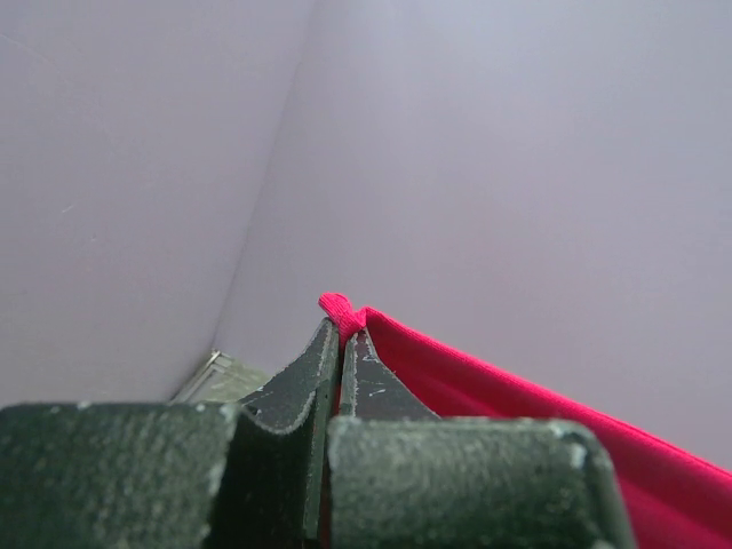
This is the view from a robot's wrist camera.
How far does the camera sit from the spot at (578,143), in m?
0.684 m

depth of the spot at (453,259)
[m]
0.789 m

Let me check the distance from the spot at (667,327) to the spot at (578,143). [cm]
35.6 cm

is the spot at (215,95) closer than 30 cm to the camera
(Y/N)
N

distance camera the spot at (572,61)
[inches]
25.5 in

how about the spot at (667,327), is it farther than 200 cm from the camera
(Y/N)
N

